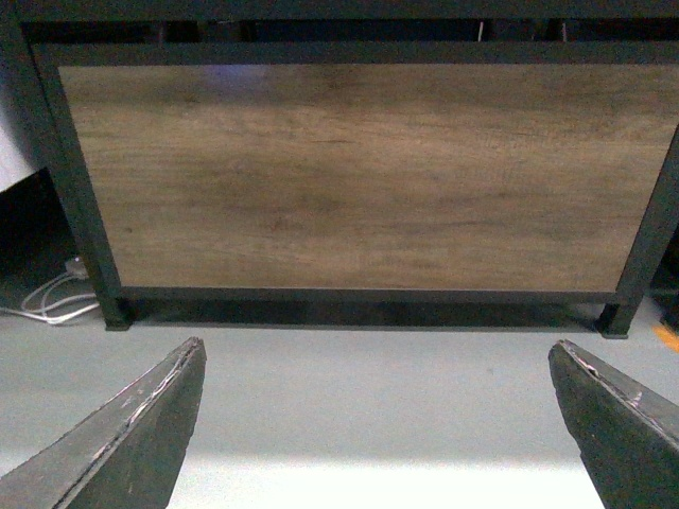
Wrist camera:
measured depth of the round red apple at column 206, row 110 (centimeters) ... No round red apple visible
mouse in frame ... No
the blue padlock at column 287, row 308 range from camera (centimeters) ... No blue padlock in view
